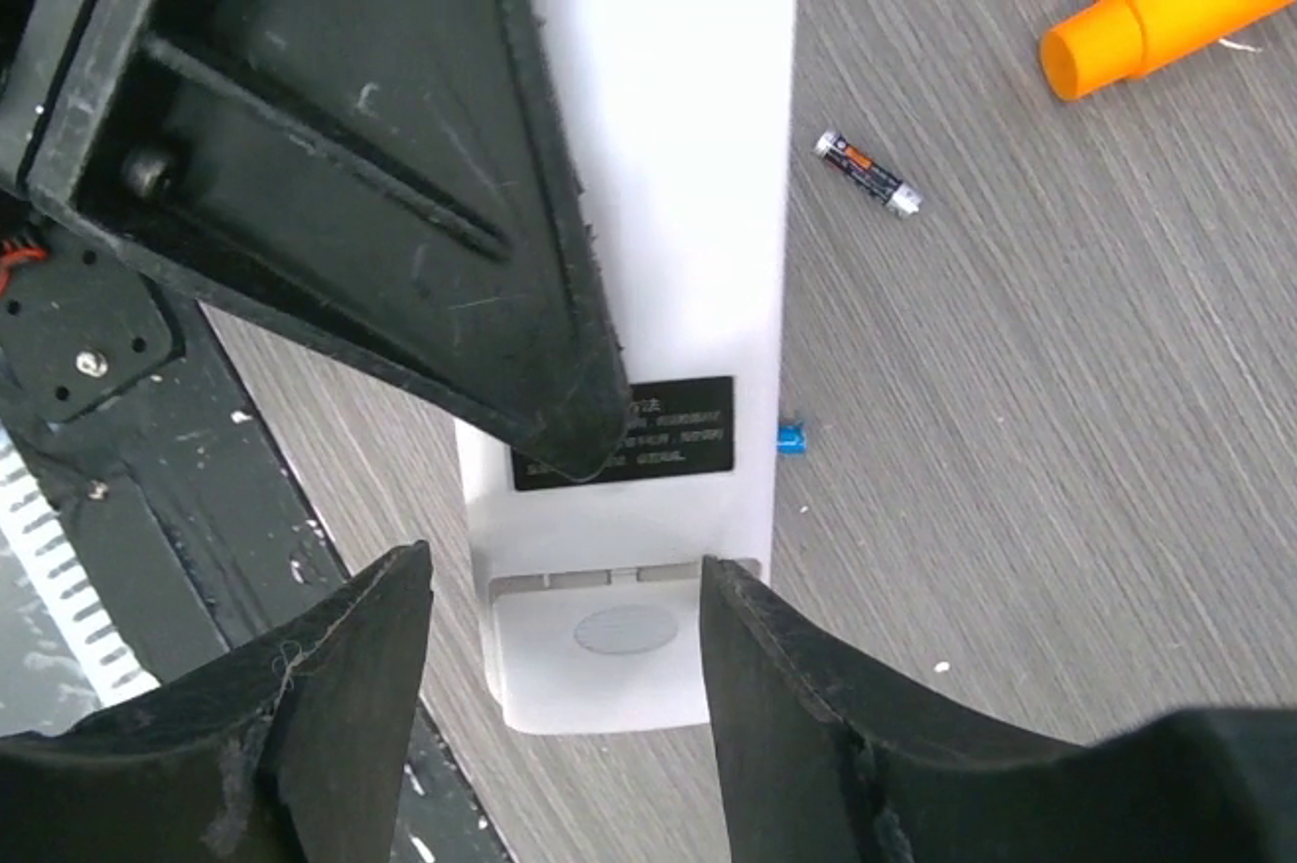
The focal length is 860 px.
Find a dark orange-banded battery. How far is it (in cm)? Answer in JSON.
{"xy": [878, 182], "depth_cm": 30.2}
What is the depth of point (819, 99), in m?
0.309
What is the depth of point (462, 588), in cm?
34.6
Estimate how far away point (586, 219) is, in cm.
12.3
